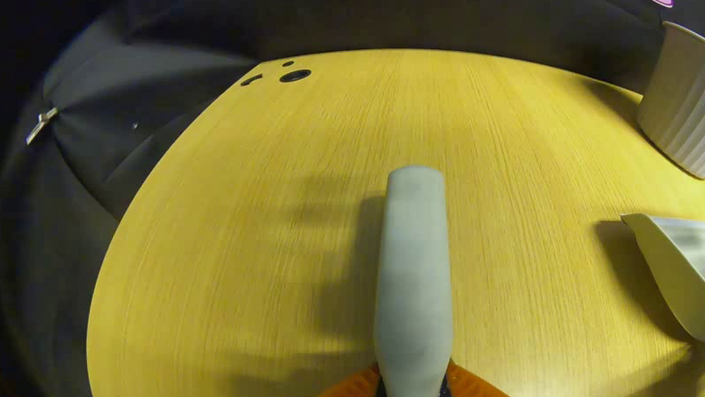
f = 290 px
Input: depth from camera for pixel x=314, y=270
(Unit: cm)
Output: 19.0 centimeters
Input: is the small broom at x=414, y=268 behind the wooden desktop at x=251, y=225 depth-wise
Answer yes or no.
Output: no
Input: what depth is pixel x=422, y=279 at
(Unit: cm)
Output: 12.1 centimeters
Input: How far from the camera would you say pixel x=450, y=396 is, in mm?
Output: 86 millimeters
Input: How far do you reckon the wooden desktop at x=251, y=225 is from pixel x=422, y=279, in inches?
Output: 6.3 inches
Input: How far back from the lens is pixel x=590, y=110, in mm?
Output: 295 millimeters
